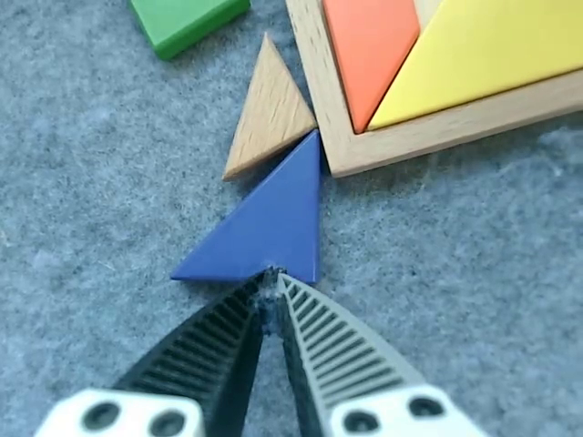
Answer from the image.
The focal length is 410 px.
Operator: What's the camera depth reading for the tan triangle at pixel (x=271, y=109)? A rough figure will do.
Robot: It's roughly 13 centimetres from the lens.
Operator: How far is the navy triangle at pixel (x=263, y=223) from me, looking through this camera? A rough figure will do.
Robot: Close to 12 centimetres.
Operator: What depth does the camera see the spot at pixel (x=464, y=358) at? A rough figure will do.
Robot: Roughly 12 centimetres from the viewpoint.
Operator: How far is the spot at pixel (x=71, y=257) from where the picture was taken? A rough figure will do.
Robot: I'd estimate 14 centimetres.
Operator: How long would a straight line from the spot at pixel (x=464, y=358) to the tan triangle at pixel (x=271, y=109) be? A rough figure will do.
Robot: Straight line: 9 centimetres.
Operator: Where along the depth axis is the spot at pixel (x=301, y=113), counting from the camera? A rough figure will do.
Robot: Close to 12 centimetres.
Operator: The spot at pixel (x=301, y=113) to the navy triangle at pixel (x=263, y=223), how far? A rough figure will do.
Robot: About 4 centimetres, straight-line.
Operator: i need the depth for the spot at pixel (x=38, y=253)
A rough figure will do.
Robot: Its depth is about 14 centimetres.
